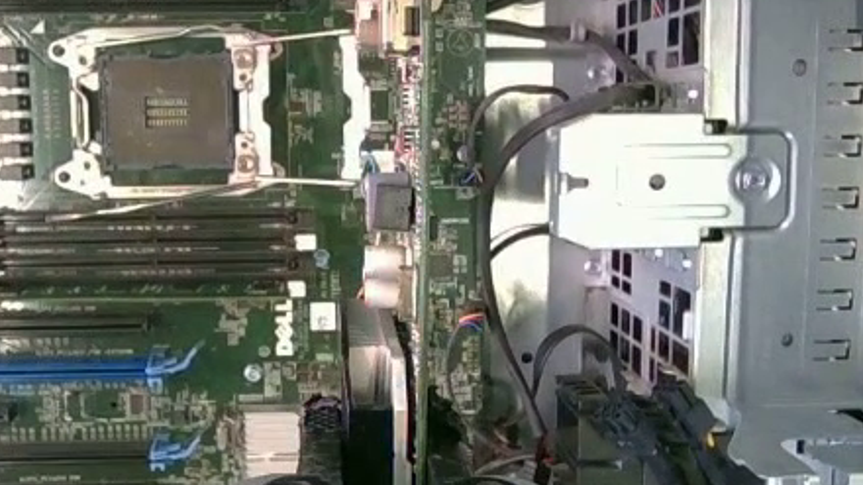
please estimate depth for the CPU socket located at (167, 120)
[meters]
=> The depth is 0.343 meters.
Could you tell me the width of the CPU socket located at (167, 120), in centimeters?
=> It's about 8.5 centimeters across.
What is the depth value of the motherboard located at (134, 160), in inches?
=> Estimated at 13.6 inches.
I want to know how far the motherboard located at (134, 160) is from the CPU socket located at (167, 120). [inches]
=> Straight line: 0.9 inches.
